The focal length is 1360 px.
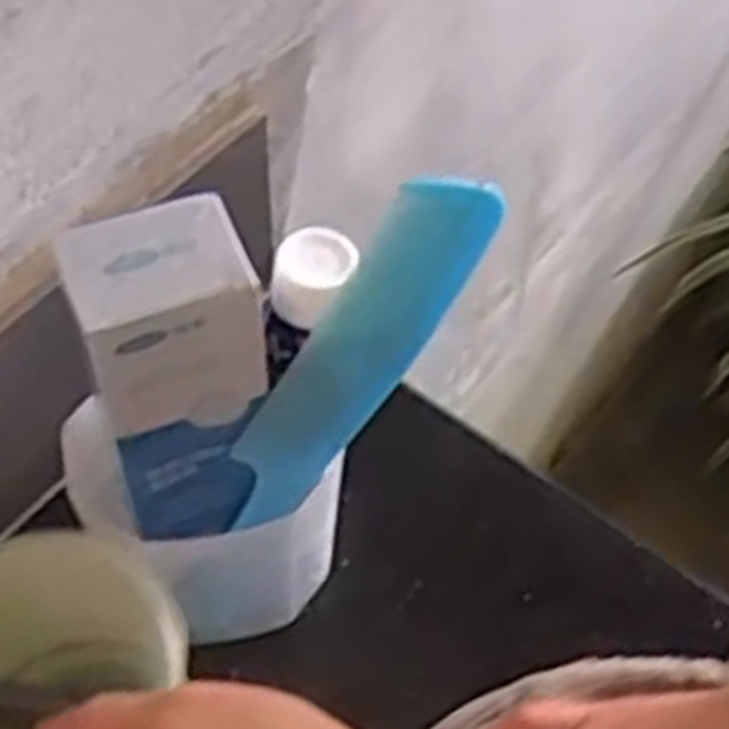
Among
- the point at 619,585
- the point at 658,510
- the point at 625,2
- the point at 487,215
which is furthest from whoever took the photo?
the point at 658,510

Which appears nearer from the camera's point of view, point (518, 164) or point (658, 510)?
point (518, 164)

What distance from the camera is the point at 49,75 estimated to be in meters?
0.442

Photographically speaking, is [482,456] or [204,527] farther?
[482,456]

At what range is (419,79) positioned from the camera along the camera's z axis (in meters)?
0.662

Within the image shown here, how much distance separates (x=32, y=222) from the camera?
18.69 inches

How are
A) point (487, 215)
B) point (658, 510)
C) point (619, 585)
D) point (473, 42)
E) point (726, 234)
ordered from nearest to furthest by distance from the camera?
1. point (487, 215)
2. point (619, 585)
3. point (473, 42)
4. point (726, 234)
5. point (658, 510)

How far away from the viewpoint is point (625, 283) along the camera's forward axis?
119.7 cm

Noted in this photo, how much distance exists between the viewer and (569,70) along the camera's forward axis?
826mm

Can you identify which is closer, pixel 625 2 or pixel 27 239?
pixel 27 239

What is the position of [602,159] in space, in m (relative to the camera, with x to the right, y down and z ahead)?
(0.169, -0.145, 0.971)

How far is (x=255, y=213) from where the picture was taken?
56.5cm

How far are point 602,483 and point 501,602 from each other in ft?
2.961

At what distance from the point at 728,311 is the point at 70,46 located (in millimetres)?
952

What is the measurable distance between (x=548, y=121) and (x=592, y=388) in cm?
50.9

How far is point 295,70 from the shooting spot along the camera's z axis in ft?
1.844

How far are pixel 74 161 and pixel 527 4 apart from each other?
12.96 inches

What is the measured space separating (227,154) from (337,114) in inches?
3.92

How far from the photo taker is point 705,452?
1.230 meters

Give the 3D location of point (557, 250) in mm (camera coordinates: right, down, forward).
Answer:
(142, -84, 1005)

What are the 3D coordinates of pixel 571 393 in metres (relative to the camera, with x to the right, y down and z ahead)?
(0.194, 0.027, 1.272)

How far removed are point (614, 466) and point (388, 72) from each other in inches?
33.81

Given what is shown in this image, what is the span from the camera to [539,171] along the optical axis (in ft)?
2.892
